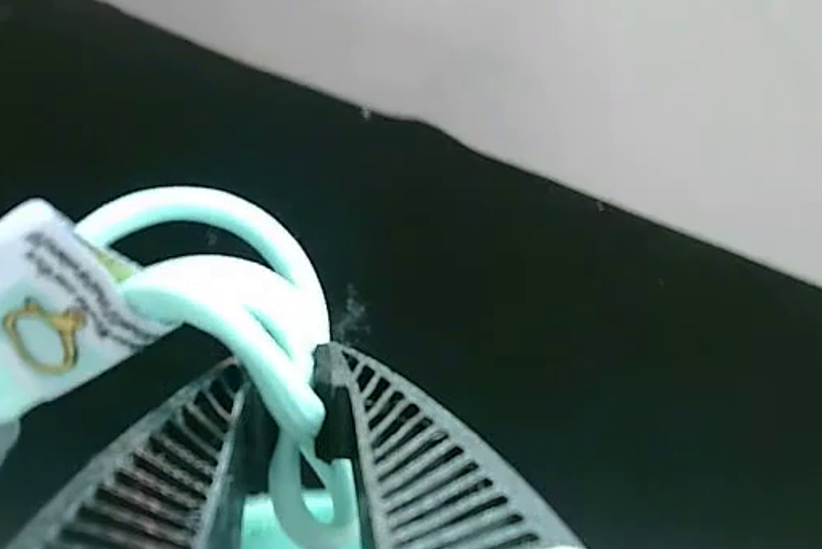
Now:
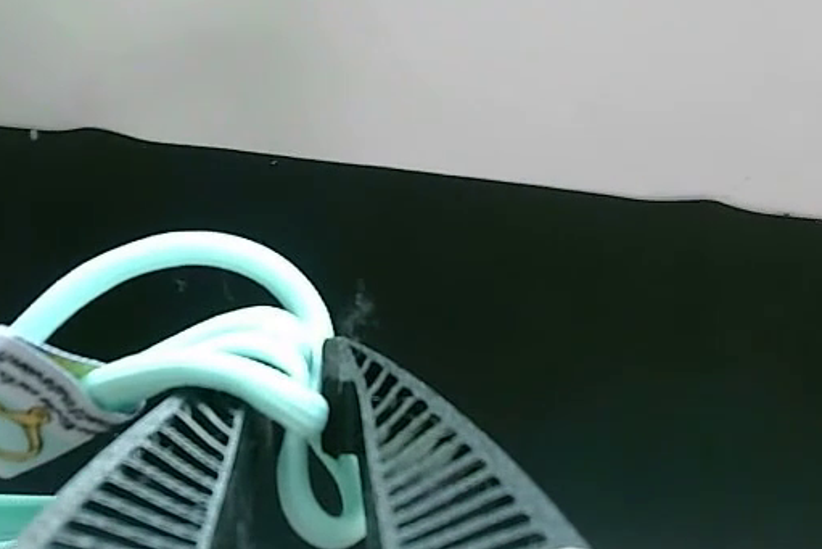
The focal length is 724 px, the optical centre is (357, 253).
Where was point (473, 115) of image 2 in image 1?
out of view
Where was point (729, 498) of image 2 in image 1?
out of view
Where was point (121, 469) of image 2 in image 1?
on the gripper
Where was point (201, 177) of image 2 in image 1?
[520, 203]
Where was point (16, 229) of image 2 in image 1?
[332, 200]
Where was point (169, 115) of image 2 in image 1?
[515, 133]
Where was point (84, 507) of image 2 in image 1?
on the gripper
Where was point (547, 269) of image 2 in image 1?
out of view
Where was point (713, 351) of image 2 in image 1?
out of view
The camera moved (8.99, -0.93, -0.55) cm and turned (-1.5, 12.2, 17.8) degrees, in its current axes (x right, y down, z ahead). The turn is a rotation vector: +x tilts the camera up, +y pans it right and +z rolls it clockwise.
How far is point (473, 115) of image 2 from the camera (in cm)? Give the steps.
Same point in image 1: out of view, so can't triangulate
Depth by eye: about 41.2 cm
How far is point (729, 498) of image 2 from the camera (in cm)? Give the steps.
Same point in image 1: out of view, so can't triangulate
Depth by eye: about 35.0 cm
